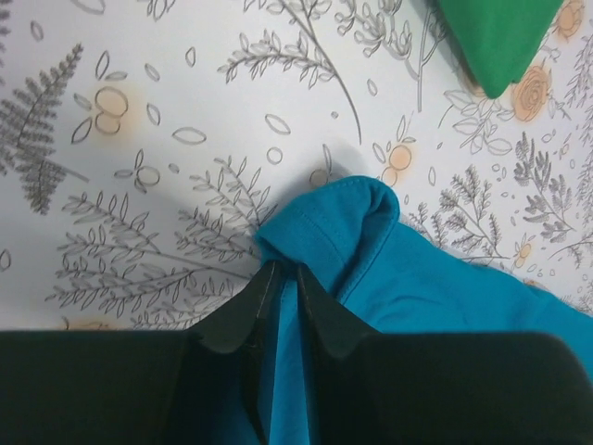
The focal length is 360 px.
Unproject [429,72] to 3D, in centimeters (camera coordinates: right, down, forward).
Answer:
(6.0, -6.5, 15.4)

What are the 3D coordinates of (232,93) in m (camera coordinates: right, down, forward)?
(-0.019, -0.044, 0.121)

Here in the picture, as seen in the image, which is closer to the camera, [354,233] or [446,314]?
[354,233]

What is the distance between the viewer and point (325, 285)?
15.1 centimetres

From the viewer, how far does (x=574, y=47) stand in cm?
19.0

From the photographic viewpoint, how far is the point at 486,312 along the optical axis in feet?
0.726

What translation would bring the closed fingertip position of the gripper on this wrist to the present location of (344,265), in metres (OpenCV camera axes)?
(0.024, -0.001, 0.003)

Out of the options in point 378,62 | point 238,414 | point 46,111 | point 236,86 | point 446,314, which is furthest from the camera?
point 446,314

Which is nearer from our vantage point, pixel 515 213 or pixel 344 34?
pixel 344 34

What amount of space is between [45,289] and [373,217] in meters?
0.125

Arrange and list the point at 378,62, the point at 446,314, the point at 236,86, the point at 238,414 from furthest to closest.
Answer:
the point at 446,314 > the point at 378,62 > the point at 236,86 > the point at 238,414

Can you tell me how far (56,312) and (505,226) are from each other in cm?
23.2

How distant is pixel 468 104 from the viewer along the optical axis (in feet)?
0.558

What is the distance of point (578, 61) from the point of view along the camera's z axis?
0.639ft

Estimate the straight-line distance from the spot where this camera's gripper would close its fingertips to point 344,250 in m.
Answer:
0.025

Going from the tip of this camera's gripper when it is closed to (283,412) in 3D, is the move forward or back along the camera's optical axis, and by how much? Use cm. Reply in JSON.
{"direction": "forward", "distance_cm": 2.5}

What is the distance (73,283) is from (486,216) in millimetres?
205

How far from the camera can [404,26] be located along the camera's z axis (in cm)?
14.1

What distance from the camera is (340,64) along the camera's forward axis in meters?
0.134

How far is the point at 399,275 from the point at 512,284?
0.338 ft

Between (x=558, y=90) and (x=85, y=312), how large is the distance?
0.824ft

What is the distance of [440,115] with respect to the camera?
0.540 feet

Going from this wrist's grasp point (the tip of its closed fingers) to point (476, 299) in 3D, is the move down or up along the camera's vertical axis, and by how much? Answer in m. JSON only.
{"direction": "down", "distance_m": 0.026}

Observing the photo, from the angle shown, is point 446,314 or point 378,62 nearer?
point 378,62

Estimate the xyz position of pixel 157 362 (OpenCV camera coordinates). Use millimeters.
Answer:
(-12, 12, 33)

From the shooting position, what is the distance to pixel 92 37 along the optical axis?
0.325ft

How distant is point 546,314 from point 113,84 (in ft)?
1.011
